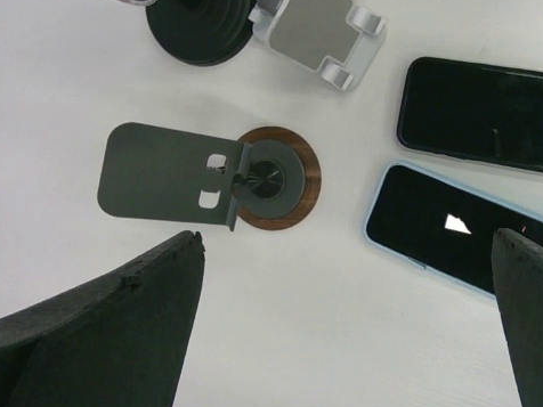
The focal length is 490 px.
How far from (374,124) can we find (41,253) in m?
0.385

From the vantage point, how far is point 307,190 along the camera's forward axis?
432mm

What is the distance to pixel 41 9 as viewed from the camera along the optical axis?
53.8 centimetres

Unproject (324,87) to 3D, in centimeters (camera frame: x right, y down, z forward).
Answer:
(4.7, -10.1, 42.3)

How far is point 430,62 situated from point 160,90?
0.258 metres

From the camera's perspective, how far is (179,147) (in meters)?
0.365

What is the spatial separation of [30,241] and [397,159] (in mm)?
406

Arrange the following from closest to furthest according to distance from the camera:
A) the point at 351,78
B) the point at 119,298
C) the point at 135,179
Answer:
1. the point at 119,298
2. the point at 135,179
3. the point at 351,78

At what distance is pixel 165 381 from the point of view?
0.126 m

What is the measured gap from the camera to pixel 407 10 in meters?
0.386

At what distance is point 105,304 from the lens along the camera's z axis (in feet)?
0.318

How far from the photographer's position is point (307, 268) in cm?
44.8

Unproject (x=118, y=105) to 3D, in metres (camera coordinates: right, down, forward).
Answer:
(-0.148, -0.098, 0.512)

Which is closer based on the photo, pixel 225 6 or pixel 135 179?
pixel 135 179

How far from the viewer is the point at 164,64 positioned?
0.486 meters

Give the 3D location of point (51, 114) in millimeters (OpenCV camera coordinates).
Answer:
(-223, -93, 547)

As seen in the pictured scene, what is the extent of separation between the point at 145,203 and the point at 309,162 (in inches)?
5.55

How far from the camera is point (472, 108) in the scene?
0.366m

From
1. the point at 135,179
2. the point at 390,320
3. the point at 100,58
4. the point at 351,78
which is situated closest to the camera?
the point at 135,179

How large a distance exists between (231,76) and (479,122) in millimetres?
226

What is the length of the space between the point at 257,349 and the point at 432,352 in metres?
0.164

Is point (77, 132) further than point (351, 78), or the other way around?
point (77, 132)

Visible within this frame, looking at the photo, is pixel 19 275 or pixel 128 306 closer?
pixel 128 306
